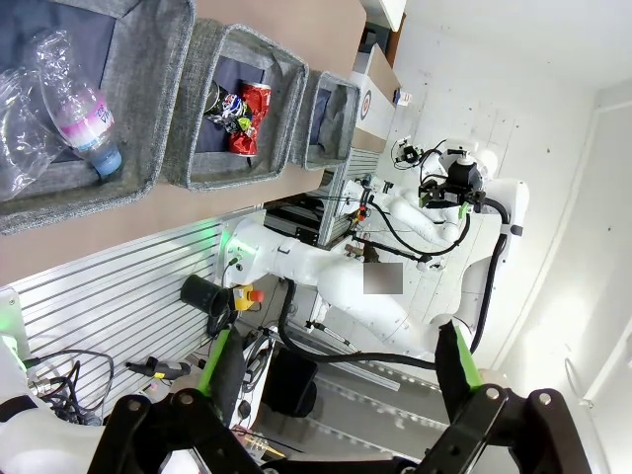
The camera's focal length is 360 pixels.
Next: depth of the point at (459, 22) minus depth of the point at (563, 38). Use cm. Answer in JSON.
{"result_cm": 67}

